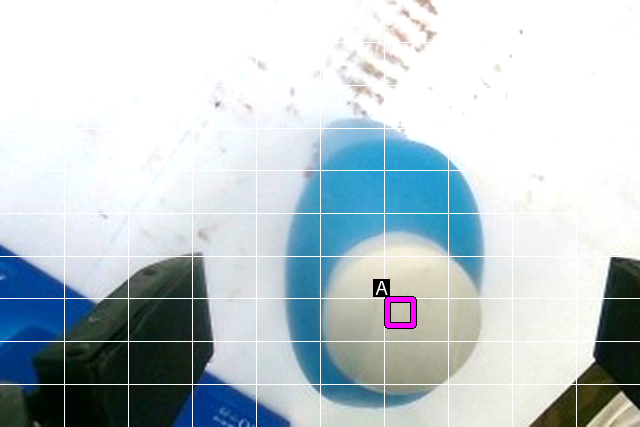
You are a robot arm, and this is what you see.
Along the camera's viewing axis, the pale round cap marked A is 8.5 cm out.
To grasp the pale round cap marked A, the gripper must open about 3.1 cm.
